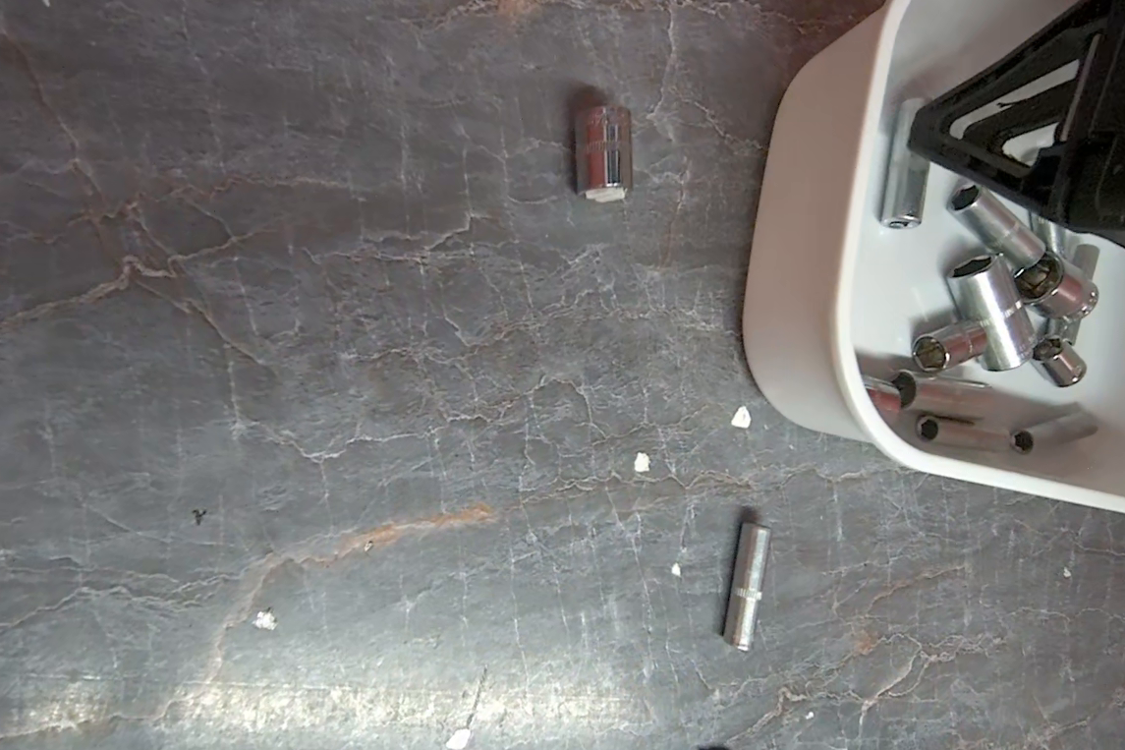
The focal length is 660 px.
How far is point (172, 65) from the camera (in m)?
0.20
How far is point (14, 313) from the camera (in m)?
0.19
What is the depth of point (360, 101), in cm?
21.4
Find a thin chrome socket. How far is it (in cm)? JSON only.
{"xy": [750, 557], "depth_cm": 26.4}
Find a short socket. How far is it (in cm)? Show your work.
Position in the image: (980, 279)
Edges: (969, 259), (1018, 366)
Size in the image = √((1018 − 969)² + (366 − 259)²) = 118 px
Physical size ≈ 5.0 cm
Distance from the camera = focal length × physical size ÷ size in the image = 660 × 5.0 ÷ 118 = 28.0 cm
